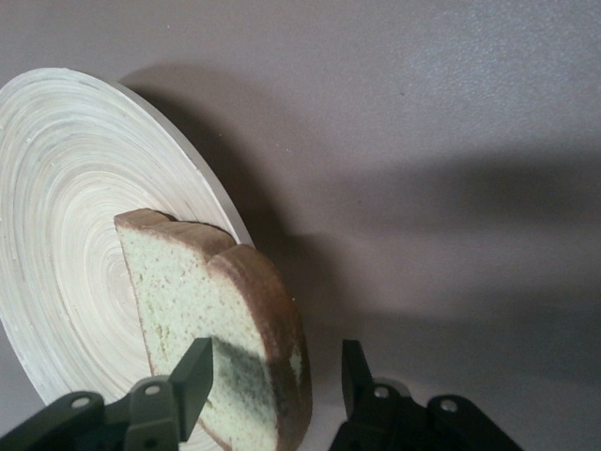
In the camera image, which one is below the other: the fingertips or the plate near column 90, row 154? In the camera image, the fingertips are below the plate near column 90, row 154.
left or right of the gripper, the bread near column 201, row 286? Pretty sure it's left.
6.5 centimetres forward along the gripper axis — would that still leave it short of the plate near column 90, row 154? Yep
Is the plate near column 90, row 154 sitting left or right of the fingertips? Left, as far as I can tell.
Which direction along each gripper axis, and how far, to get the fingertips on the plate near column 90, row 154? It's 12.6 centimetres left, 9.8 centimetres up and 8.3 centimetres forward.
